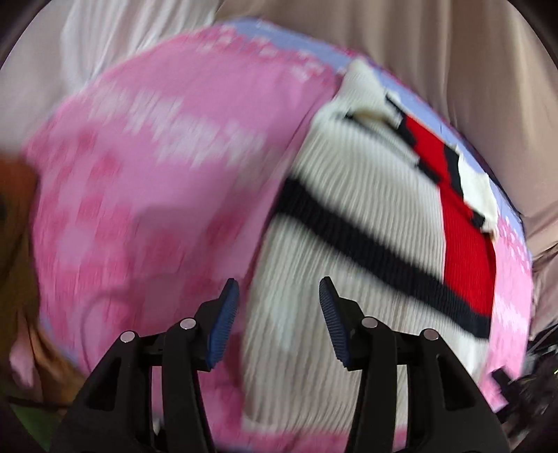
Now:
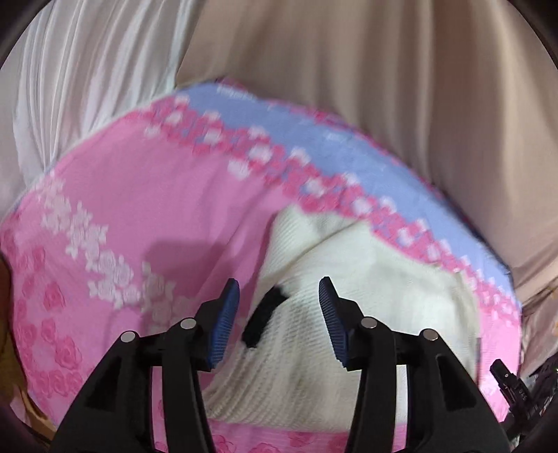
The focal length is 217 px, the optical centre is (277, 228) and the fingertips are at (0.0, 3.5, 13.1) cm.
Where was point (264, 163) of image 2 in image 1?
[318, 73]
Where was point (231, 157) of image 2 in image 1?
[291, 65]
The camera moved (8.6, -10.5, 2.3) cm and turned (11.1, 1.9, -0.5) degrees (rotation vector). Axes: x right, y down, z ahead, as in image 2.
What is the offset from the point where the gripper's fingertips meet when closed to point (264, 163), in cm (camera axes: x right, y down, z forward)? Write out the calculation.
Match in image 1: (318, 73)
Lens distortion: too large to triangulate
Depth: about 33.4 cm
Right of the camera: about -2.1 cm
Down from the camera: about -10.3 cm
From the fingertips = (right, down, depth) - fingertips = (-2.1, -10.3, 33.4) - (0.0, 3.5, 13.1) = (-2.1, -13.8, 20.3) cm
Between the fingers? no
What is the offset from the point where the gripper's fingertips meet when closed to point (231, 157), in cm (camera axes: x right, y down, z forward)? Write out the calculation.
Match in image 1: (291, 65)
Lens distortion: too large to triangulate
Depth: about 32.3 cm
Right of the camera: about -7.2 cm
Down from the camera: about -11.2 cm
From the fingertips = (right, down, depth) - fingertips = (-7.2, -11.2, 32.3) - (0.0, 3.5, 13.1) = (-7.2, -14.7, 19.2) cm
Between the fingers? no
